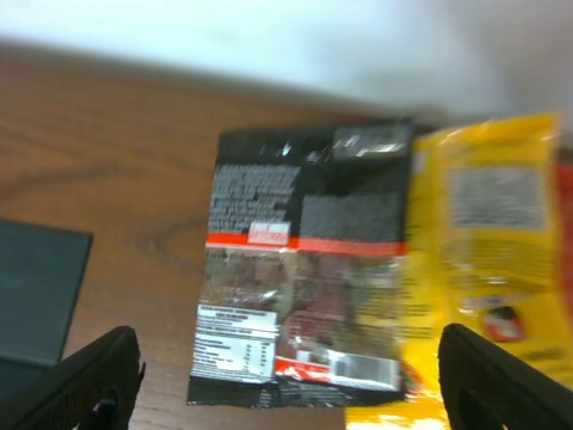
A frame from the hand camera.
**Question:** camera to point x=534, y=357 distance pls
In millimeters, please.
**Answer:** 173 mm

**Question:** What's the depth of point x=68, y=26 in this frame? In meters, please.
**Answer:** 0.247 m

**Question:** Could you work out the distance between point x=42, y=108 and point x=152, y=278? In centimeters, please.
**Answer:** 14.1 cm

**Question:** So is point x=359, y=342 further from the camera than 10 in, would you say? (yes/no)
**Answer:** no

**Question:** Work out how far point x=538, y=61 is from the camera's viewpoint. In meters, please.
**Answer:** 0.204 m

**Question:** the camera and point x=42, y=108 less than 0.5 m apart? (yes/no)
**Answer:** yes

